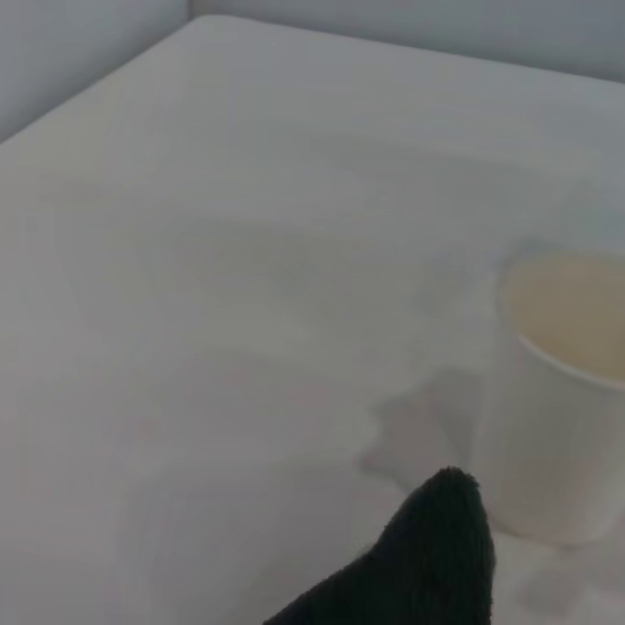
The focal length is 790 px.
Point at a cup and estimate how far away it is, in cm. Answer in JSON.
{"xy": [587, 392], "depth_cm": 22.3}
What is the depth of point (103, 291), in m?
0.375
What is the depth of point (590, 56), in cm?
66.4
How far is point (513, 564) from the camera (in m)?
0.267
